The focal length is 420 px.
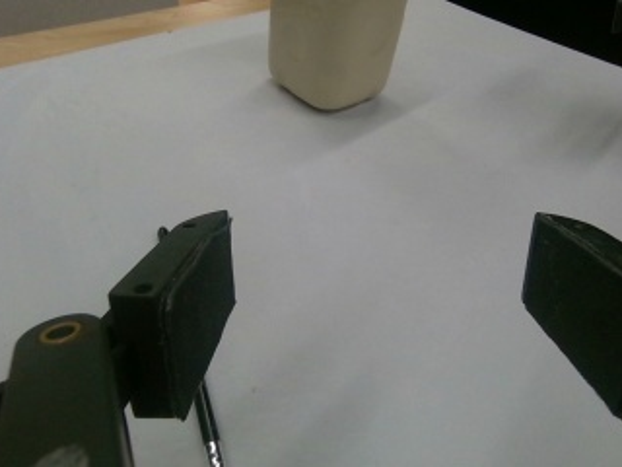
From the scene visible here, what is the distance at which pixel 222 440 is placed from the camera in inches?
6.28

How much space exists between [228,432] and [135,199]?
14.3 centimetres

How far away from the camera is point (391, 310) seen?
210 mm

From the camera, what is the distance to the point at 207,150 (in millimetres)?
284

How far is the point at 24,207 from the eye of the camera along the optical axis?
230mm

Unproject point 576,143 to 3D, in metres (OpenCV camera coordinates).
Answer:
(0.231, -0.079, 0.352)

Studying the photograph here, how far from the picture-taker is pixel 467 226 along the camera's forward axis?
0.855ft

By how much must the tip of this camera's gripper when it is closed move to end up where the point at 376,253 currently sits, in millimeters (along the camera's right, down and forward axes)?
(20, 9, 125)

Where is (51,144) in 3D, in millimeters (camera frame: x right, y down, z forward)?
(-159, -54, 268)

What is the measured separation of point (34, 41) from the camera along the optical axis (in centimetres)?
40.2

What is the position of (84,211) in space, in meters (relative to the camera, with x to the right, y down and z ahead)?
(-0.121, -0.012, 0.233)

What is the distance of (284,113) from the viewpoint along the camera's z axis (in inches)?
12.89

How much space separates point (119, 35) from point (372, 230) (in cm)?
35.1

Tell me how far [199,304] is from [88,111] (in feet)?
0.891

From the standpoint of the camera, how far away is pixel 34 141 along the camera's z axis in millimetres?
269

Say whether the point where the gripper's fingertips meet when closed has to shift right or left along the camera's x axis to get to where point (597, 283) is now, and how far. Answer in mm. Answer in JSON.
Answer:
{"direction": "right", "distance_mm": 37}

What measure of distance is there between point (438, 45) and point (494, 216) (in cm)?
27.6

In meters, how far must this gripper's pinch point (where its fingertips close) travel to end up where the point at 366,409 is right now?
0.095

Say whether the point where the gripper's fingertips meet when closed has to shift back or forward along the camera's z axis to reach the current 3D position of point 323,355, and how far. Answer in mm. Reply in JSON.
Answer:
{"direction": "forward", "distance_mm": 78}

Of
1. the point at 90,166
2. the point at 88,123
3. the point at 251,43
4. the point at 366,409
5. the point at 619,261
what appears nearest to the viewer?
the point at 619,261

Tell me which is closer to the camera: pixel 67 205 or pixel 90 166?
pixel 67 205

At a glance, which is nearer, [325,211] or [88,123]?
[325,211]

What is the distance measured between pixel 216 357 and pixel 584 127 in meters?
0.380

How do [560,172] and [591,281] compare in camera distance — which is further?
[560,172]

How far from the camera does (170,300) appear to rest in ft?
0.229

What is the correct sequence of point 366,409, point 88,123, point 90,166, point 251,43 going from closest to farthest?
point 366,409, point 90,166, point 88,123, point 251,43

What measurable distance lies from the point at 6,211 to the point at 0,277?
0.045 m
